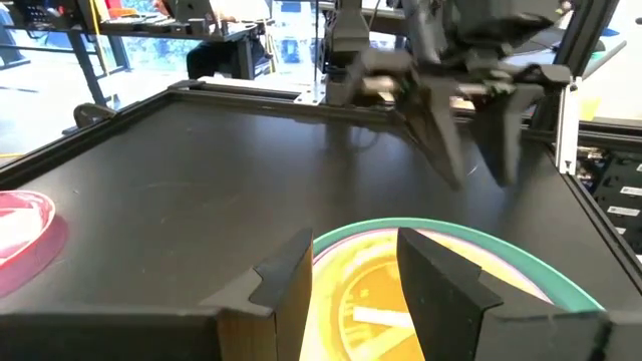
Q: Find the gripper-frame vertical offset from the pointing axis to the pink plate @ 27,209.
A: down: 9.6 cm
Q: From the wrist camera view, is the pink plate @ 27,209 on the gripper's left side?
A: yes
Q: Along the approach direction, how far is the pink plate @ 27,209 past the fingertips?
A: 23.5 cm
